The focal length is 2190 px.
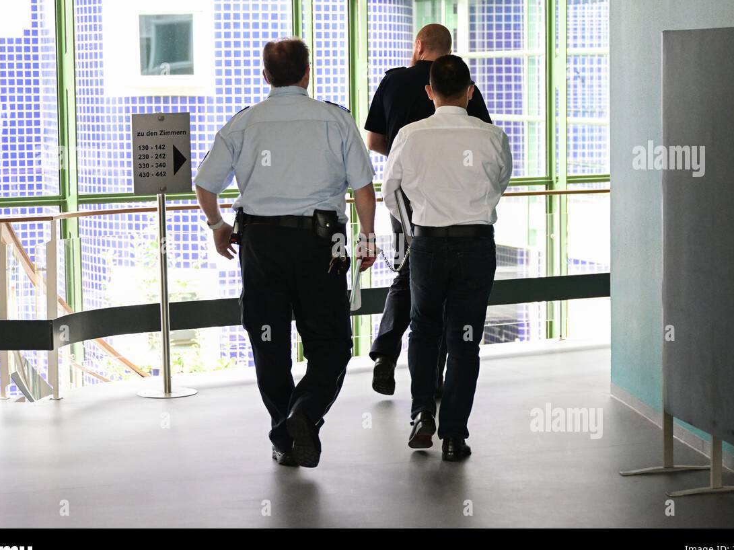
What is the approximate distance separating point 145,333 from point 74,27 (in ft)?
8.55

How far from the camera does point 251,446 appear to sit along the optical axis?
8.74 m

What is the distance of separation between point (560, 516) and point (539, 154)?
364 inches

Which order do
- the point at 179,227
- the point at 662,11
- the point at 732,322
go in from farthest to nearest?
the point at 179,227 → the point at 662,11 → the point at 732,322

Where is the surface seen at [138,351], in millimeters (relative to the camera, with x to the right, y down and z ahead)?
(-1303, 435, 12453)

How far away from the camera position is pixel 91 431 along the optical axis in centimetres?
937

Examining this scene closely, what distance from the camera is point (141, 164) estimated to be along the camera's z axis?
10.7m

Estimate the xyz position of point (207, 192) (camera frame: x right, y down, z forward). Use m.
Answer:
(-0.58, -0.30, 7.90)

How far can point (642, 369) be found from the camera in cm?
955

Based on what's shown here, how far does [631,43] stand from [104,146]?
5.41 metres

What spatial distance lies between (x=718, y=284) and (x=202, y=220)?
651 cm

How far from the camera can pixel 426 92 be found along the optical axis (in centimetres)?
915

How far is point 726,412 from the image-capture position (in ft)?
22.5

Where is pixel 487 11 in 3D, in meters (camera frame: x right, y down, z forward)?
(0.87, -1.89, 15.72)

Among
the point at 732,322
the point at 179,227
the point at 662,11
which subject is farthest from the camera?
the point at 179,227

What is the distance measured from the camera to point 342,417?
379 inches

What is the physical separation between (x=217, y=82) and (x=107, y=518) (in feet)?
25.9

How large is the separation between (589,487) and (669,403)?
41cm

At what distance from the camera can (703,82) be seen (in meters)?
6.90

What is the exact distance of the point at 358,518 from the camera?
6.91 m

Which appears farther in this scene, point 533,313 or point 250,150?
point 533,313

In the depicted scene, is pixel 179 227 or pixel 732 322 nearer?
pixel 732 322

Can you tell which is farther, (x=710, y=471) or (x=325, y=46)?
(x=325, y=46)
